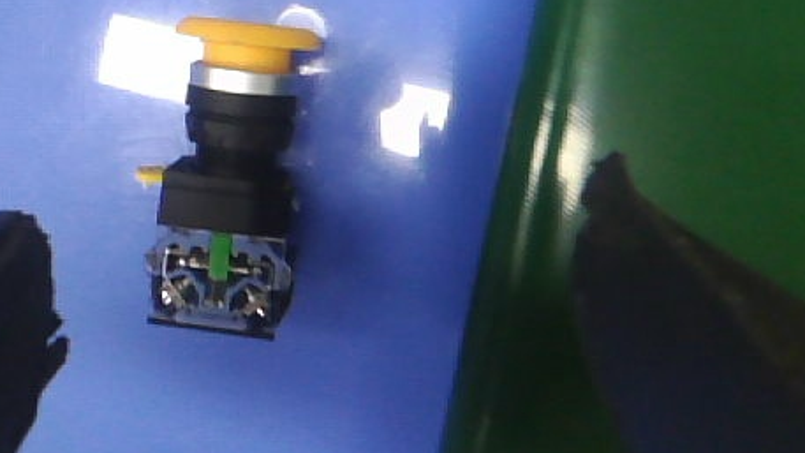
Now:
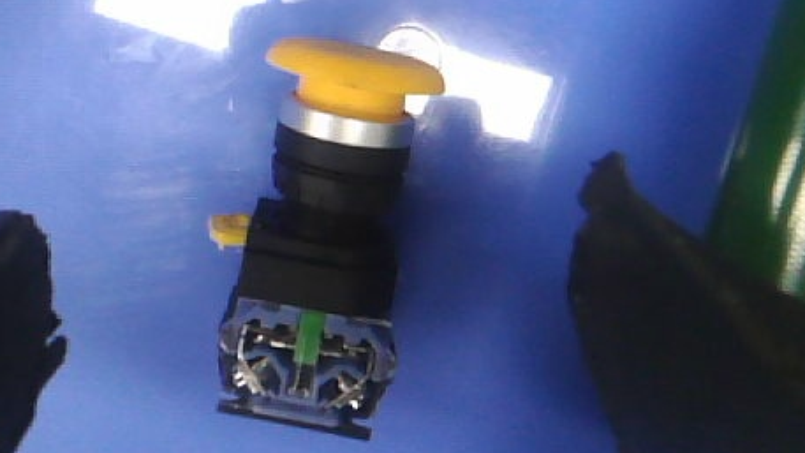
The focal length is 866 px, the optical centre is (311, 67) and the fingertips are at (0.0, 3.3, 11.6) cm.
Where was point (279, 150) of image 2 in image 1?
[190, 107]
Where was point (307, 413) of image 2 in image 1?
[221, 320]
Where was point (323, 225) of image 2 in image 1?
[225, 162]
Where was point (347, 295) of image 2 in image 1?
[248, 218]
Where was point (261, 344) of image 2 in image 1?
[182, 266]
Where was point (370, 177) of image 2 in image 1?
[262, 118]
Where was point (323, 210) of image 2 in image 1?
[224, 149]
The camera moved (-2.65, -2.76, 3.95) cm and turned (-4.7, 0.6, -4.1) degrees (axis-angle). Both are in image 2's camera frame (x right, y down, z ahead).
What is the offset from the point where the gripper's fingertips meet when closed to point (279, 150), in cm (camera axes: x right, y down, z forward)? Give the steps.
Match in image 1: (190, 107)
Lens distortion: small
Corrected for the turn = (190, 107) rotated by (4.7, -0.6, 4.1) degrees = (181, 27)
Disparity in y = 27 - 150 = -123 px
Pixels from centre = 27 - 67 = -40 px
Depth = (focal length * move down - pixels from centre * move ahead) / disparity = (866 * (-2.76) - (-40) * 3.95) / (-123) = (-2390.16 - (-158)) / (-123) = -2232.16 / (-123) = 18.1 cm
Right of the camera = (x - centre x) * depth / focal length = (279 - 311) * 18.1 / 866 = -0.7 cm
Down from the camera = (y - centre y) * depth / focal length = (150 - 67) * 18.1 / 866 = 1.7 cm
Offset = (right, down, depth) - fingertips = (-0.7, 1.7, 18.1) - (0.0, 3.3, 11.6) = (-0.7, -1.6, 6.5) cm
Between the fingers? no
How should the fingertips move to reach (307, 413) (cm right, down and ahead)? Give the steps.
Match in image 1: (221, 320)
Lens distortion: small
Corrected for the turn = (221, 320) rotated by (4.7, -0.6, 4.1) degrees = (199, 238)
Disparity in y = 238 - 413 = -175 px
Pixels from centre = 238 - 67 = 171 px
Depth = (focal length * move down - pixels from centre * move ahead) / disparity = (866 * (-2.76) - 171 * 3.95) / (-175) = (-2390.16 - 675.45) / (-175) = -3065.61 / (-175) = 17.5 cm
Right of the camera = (x - centre x) * depth / focal length = (307 - 311) * 17.5 / 866 = -0.1 cm
Down from the camera = (y - centre y) * depth / focal length = (413 - 67) * 17.5 / 866 = 7.0 cm
Offset = (right, down, depth) - fingertips = (-0.1, 7.0, 17.5) - (0.0, 3.3, 11.6) = (-0.1, 3.7, 5.9) cm
Between the fingers? no
